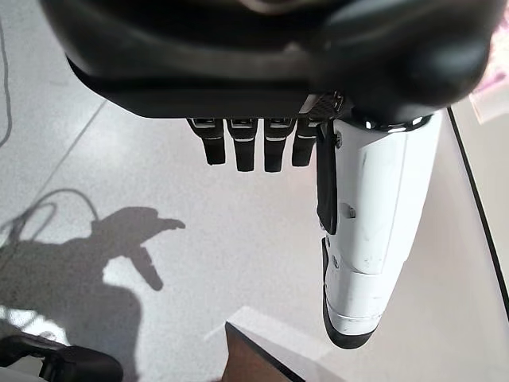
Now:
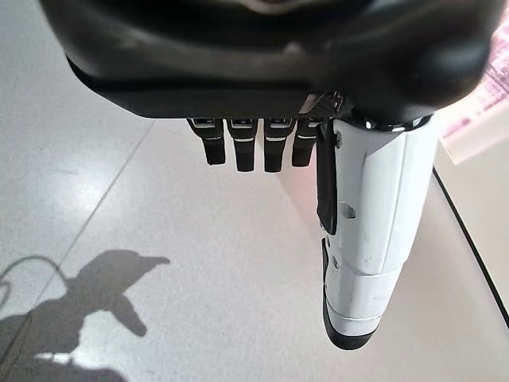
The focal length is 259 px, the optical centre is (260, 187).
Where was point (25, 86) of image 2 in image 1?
out of view
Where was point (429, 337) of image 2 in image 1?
[420, 285]
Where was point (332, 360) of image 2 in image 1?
hidden
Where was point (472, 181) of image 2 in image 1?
[493, 141]
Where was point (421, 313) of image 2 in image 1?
[416, 263]
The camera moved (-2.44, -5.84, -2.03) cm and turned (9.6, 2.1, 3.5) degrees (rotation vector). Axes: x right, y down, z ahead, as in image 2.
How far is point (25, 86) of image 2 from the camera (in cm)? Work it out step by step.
Match in image 1: out of view, so can't triangulate
Depth ≈ 56.6 cm
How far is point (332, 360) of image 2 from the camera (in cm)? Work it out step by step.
Match in image 1: hidden, so can't triangulate
Depth ≈ 68.0 cm
